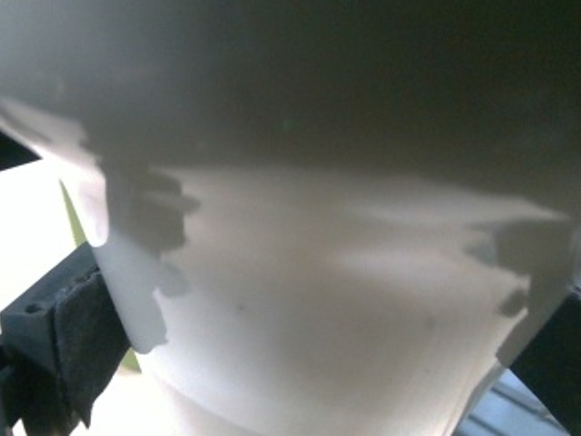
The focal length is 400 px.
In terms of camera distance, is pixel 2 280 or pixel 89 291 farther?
pixel 2 280

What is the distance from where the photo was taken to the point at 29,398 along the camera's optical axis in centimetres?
6.2

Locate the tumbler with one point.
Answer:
(338, 264)

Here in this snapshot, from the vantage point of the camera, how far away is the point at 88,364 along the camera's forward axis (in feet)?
0.225

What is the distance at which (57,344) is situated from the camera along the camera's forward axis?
0.201 feet

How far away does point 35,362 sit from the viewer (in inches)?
2.38

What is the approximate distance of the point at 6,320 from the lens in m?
0.059

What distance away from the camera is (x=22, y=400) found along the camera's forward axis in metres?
0.061

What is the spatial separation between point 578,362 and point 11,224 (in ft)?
1.487

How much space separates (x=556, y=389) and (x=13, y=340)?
92mm

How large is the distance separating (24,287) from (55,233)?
78 mm

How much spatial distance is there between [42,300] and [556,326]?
0.285 feet

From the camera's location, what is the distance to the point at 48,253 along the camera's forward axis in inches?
13.70

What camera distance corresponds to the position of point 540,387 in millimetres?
74

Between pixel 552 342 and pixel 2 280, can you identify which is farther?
pixel 2 280

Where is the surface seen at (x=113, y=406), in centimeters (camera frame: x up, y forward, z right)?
(-11.5, 23.4, -10.8)

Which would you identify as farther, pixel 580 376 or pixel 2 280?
pixel 2 280

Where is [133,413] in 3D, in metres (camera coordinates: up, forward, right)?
(-0.118, 0.232, -0.095)
